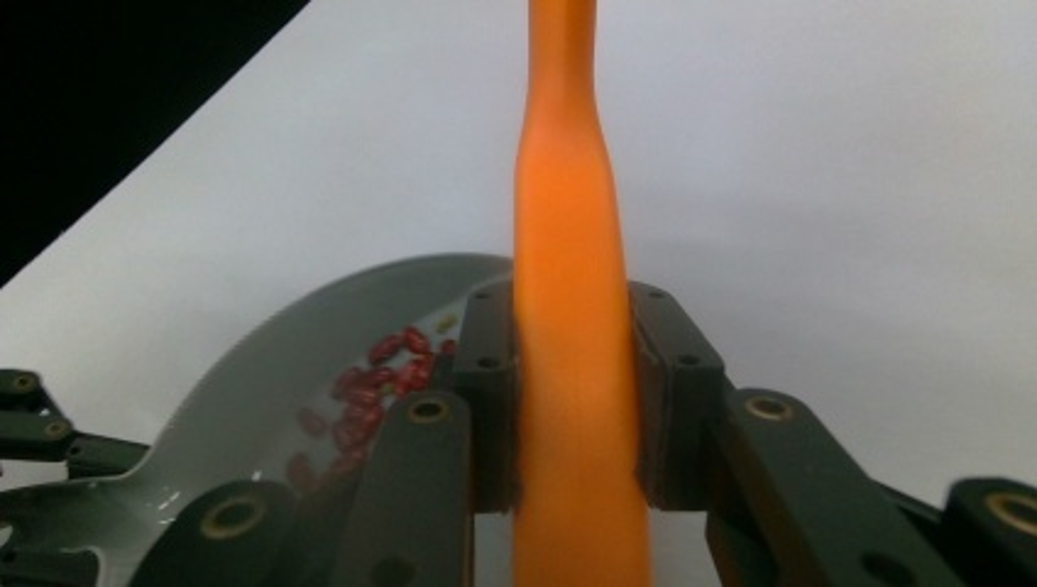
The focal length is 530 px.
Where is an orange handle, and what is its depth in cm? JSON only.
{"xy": [580, 512], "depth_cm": 7.9}
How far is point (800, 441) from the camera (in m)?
0.06
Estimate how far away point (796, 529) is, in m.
0.05
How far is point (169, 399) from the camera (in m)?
0.25
